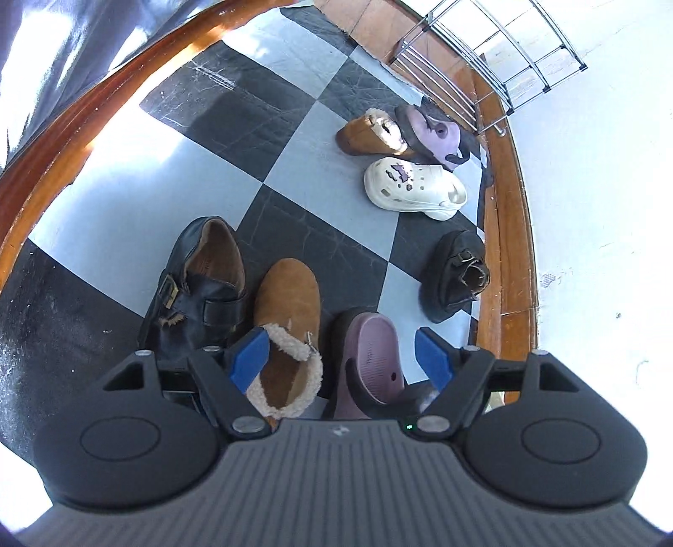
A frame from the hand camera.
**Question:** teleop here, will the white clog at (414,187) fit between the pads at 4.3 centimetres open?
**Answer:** no

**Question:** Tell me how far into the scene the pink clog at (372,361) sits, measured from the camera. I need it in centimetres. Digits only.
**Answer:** 44.3

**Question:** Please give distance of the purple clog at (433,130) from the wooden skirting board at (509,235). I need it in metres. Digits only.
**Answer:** 0.437

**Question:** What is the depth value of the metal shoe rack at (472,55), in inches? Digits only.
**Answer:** 34.8

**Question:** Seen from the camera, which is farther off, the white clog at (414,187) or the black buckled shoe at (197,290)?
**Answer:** white clog

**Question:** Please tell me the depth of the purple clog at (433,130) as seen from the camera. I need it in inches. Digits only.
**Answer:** 24.6

